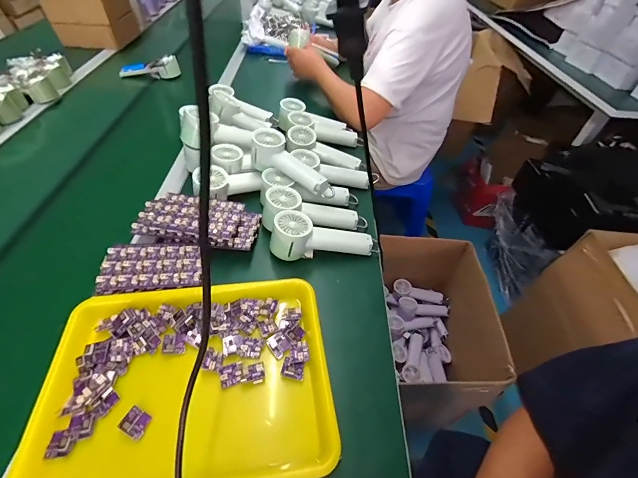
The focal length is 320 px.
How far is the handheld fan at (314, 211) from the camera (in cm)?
58.8
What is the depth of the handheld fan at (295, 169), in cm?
61.6
